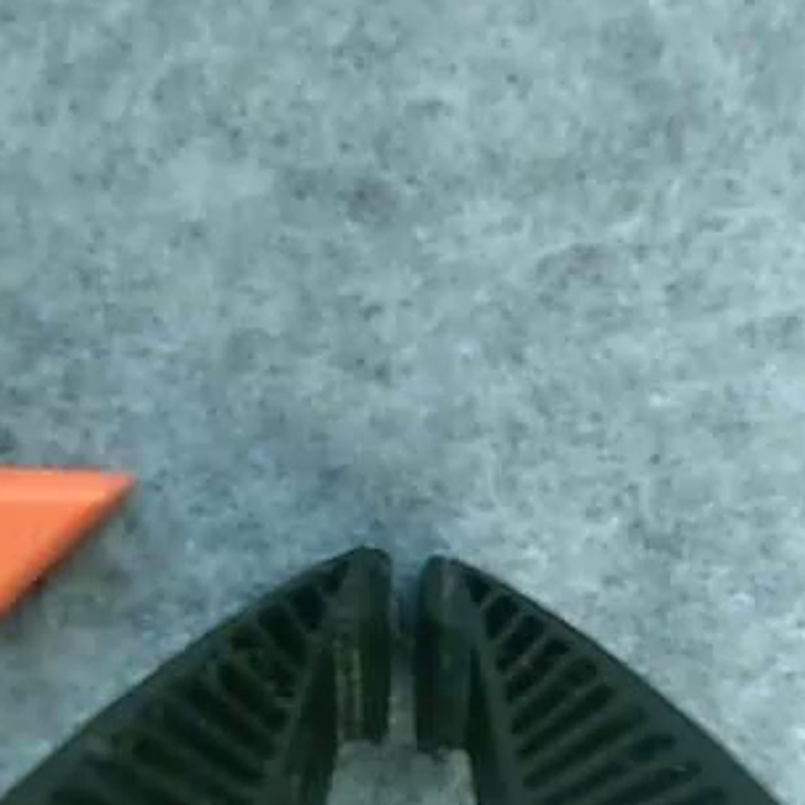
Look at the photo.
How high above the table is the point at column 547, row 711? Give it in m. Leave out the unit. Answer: 0.020
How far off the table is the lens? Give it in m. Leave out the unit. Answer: 0.114
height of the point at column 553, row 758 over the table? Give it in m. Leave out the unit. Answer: 0.026
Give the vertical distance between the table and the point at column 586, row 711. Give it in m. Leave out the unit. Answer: 0.020
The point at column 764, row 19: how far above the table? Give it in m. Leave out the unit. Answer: 0.000
